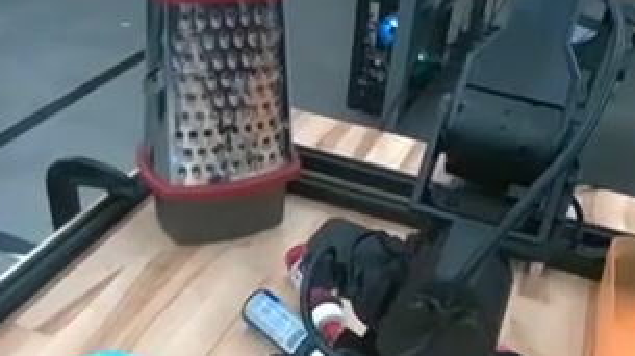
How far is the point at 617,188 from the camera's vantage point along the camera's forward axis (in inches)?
95.16

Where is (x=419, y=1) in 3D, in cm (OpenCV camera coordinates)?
(31.0, -52.7, 210.3)

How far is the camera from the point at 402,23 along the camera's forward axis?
210.0 centimetres

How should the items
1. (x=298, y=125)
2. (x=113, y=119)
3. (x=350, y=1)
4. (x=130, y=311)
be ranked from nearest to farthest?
(x=130, y=311) → (x=298, y=125) → (x=113, y=119) → (x=350, y=1)

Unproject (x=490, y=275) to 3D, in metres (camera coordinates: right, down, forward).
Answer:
(0.094, 0.053, 0.359)

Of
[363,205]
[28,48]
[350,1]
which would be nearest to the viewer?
[363,205]

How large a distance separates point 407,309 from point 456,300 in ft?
0.094

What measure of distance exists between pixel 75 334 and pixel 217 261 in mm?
156

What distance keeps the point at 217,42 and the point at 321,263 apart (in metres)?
0.244

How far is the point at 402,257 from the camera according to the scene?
434 mm

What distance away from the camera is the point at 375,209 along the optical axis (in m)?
0.763

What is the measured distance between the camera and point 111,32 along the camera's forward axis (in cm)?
355.0

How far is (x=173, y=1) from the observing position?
1.873 ft

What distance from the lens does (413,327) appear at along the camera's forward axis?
36.0 cm

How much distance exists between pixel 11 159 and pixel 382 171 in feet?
6.646

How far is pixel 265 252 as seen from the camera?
2.276ft

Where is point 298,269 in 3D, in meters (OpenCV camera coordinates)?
(-0.017, 0.086, 0.624)

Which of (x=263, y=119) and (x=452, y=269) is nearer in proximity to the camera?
(x=452, y=269)

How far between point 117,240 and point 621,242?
498 millimetres

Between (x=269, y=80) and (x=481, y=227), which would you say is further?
(x=269, y=80)

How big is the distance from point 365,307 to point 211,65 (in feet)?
0.905

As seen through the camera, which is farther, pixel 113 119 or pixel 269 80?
pixel 113 119

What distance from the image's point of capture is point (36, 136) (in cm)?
261.0
